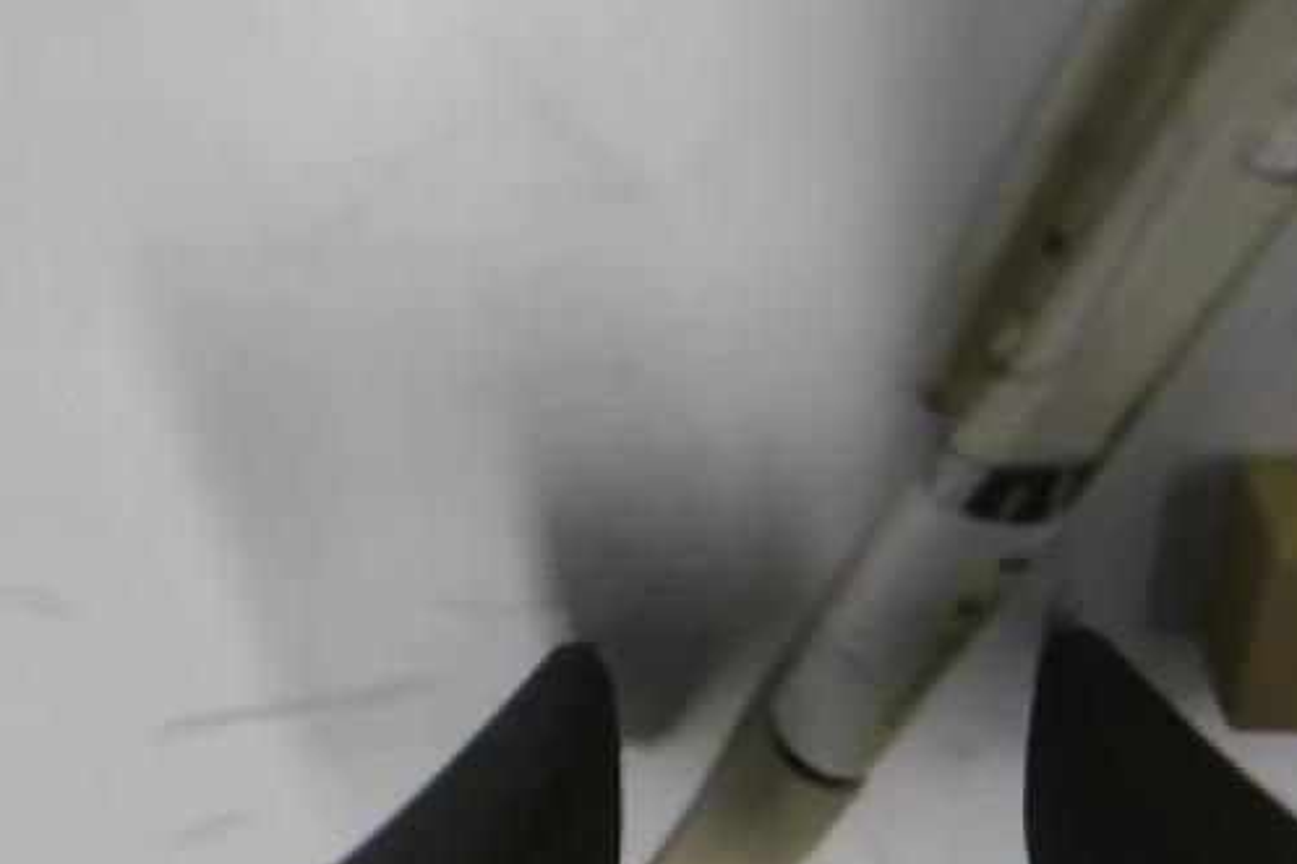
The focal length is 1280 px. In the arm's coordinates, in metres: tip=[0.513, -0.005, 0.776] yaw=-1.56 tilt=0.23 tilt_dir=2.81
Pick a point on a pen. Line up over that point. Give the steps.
Pen: pixel (1144, 178)
Spot straight below the gripper: (825, 736)
Offset right in the image ≈ 0.022 m
Offset up in the image ≈ 0.057 m
Image right, in the arm's axes = (cos(yaw), sin(yaw)) = (cos(-1.56), sin(-1.56)) = (0.011, -1.000)
Image up, in the arm's axes = (-sin(yaw), cos(yaw)) = (1.000, 0.011)
Move = offset right * image right + offset up * image up = 0.022 * (0.011, -1.000) + 0.057 * (1.000, 0.011) = (0.057, -0.021) m
Goal = tip + move = (0.513, -0.005) + (0.057, -0.021) = (0.570, -0.026) m
Length of the move = sqrt(0.057^2 + (-0.021)^2) = 0.061 m
Lined up already (within 0.02 m)? 0.061 >= 0.02, so no
